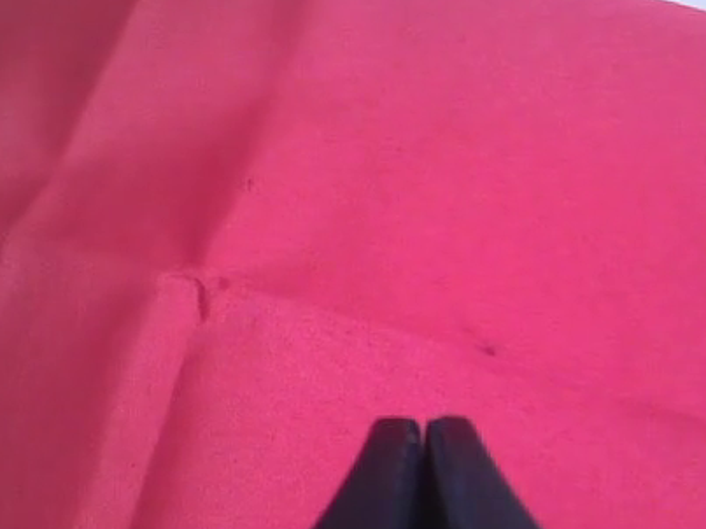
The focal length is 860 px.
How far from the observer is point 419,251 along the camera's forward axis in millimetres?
240

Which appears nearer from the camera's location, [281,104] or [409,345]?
[409,345]

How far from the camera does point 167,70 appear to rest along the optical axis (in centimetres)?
26.1

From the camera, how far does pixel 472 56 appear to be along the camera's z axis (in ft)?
0.889

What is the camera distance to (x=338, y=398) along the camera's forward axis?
222 millimetres

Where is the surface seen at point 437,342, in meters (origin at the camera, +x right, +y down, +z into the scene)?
(0.022, 0.021, 0.229)

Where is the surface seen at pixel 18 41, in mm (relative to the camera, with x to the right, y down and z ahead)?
(-97, -65, 259)

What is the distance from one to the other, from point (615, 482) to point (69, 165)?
168 millimetres

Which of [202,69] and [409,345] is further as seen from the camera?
[202,69]

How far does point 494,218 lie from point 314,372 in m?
0.069

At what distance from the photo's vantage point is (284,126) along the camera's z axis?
0.254 m

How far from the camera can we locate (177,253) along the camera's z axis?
23.5 centimetres

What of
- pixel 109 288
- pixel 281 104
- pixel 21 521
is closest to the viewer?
pixel 21 521

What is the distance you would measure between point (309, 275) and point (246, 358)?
28 mm

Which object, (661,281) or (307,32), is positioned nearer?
(661,281)

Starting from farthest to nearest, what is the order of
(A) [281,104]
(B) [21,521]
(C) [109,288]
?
(A) [281,104], (C) [109,288], (B) [21,521]

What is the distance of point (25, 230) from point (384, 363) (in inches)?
3.95

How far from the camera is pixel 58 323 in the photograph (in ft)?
0.738

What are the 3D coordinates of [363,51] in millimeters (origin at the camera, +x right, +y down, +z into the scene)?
(3, -67, 269)

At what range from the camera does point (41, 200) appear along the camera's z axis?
23.9 cm

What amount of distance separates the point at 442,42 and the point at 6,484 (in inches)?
6.87

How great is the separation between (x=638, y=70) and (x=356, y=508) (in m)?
0.225

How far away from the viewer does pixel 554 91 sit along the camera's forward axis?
268 mm
